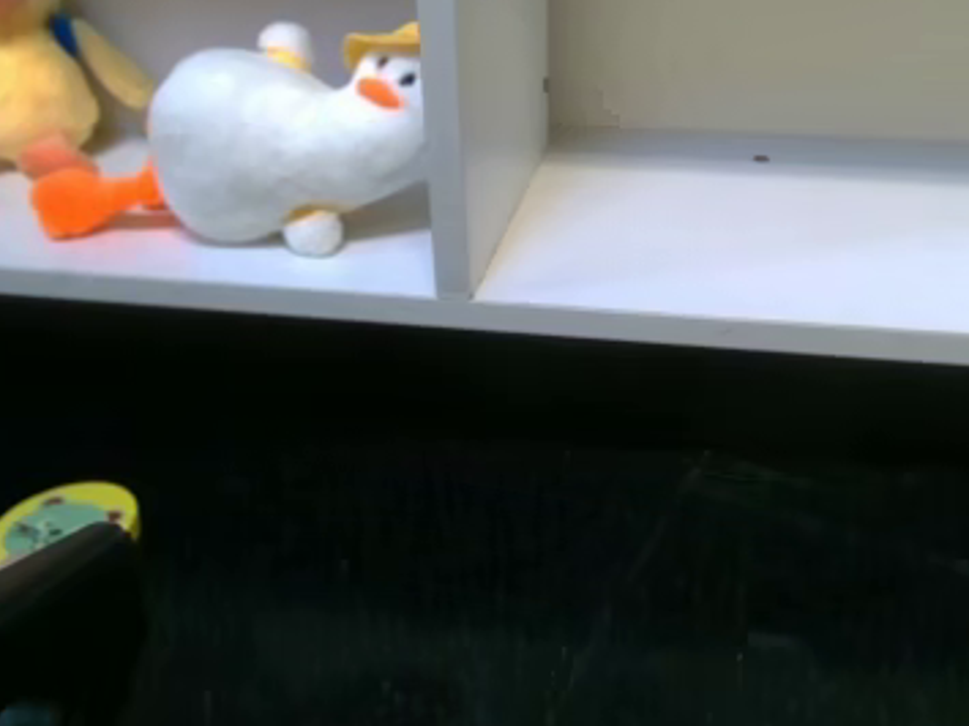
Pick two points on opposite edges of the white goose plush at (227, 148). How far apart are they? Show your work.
Real size ≈ 7.4 cm
Endpoints: (227, 50), (227, 241)
Size in pixels = 241 - 50 = 191 px
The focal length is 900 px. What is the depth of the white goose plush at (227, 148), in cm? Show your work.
Depth = focal length × real size / size in pixels = 900 × 7.4 / 191 = 34.9 cm
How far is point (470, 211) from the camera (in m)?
0.318
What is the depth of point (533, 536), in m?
0.341
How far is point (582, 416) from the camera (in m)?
0.409
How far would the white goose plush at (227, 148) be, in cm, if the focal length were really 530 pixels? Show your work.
Depth = focal length × real size / size in pixels = 530 × 7.4 / 191 = 20.5 cm
